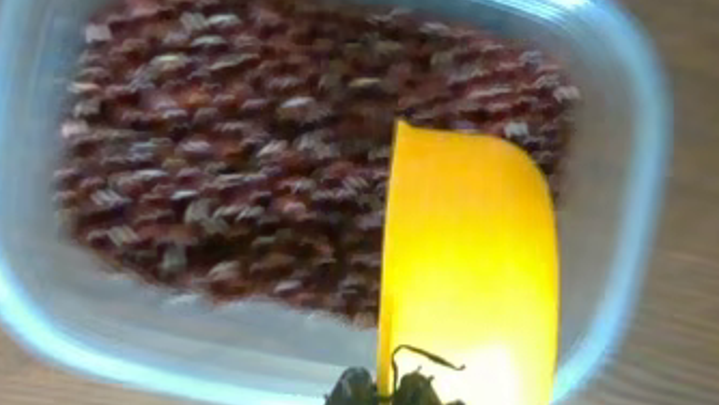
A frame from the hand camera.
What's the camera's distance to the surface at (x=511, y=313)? Its depth is about 4.2 inches.
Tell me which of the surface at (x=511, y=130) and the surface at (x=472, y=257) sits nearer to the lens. The nearer one is the surface at (x=472, y=257).
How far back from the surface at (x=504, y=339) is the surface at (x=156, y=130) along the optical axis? The gap is 3.1 inches.
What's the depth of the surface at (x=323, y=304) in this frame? Its depth is about 8.0 inches.
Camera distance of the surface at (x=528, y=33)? It's about 7.6 inches away.
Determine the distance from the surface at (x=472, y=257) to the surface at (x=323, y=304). I'd say 4.1 inches.
